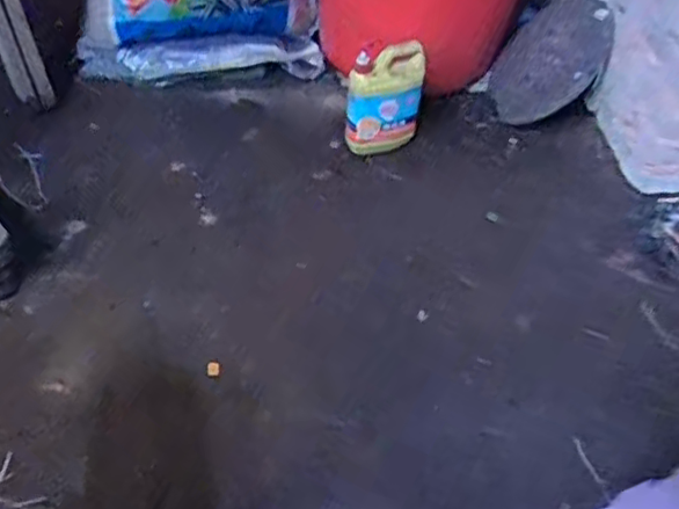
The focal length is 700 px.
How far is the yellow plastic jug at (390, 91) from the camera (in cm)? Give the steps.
Edges: (391, 44), (380, 154)
Real size ≈ 21.6 cm
Apparent size = √((391 − 380)² + (154 − 44)²) = 111 px
Distance from the camera = focal length × real size ÷ apparent size = 700 × 21.6 ÷ 111 = 136.2 cm
